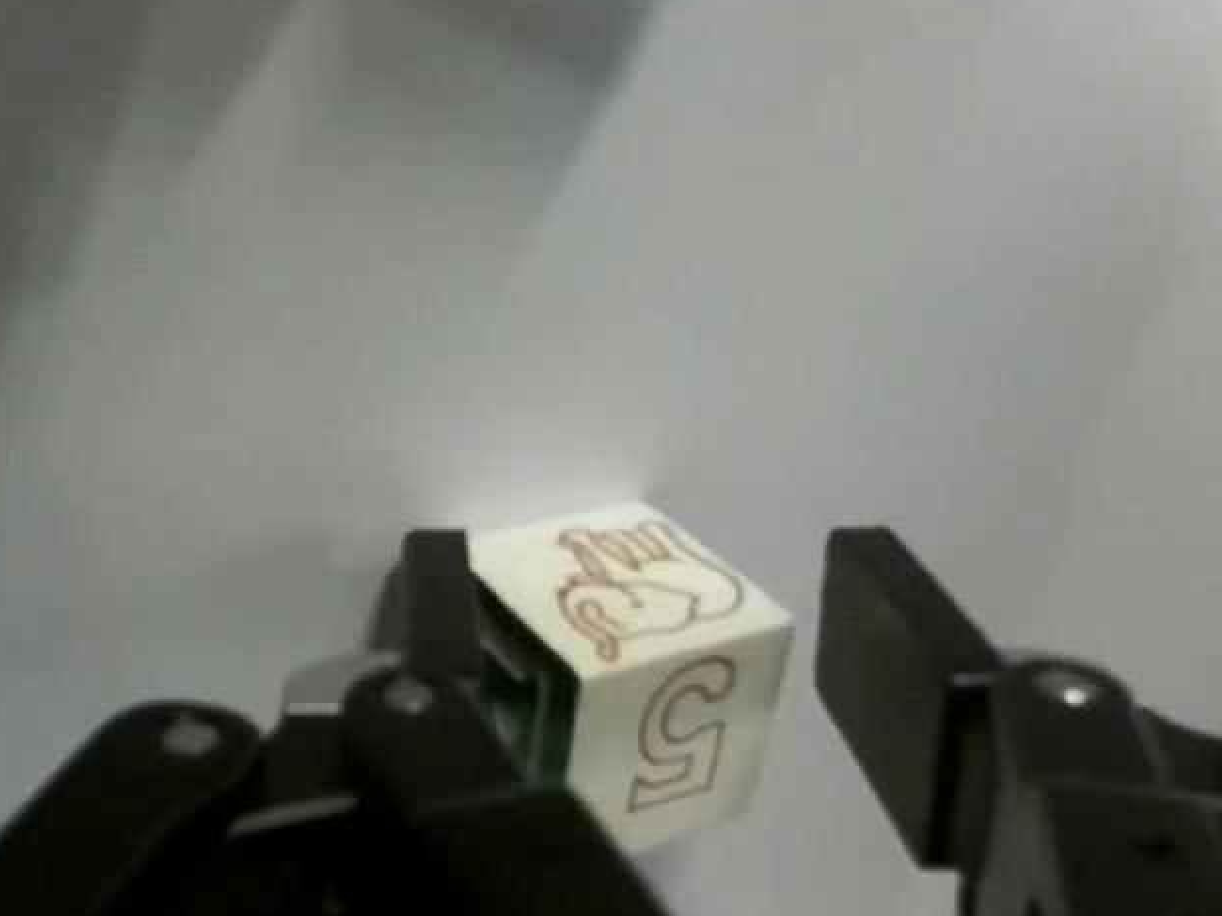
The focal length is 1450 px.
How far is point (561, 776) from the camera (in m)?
0.15
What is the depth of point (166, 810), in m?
0.11
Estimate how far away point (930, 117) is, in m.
0.18
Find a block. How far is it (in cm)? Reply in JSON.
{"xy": [634, 634], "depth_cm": 15.2}
